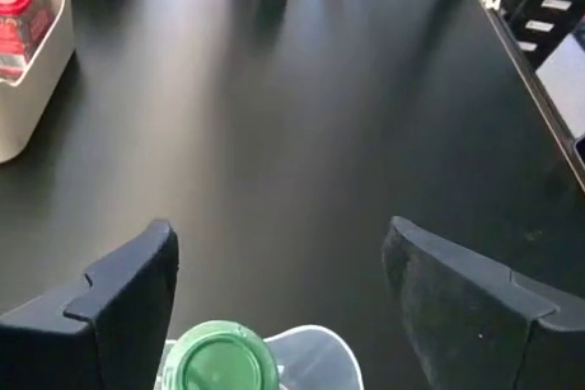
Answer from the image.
- Is it false that the red box located at (6, 1) sits right of the photo's centre?
- Yes.
- In a 1x2 grid whose cells are indexed by decreasing x, which cell contains the red box located at (6, 1), column 1 or column 0?
- Column 1.
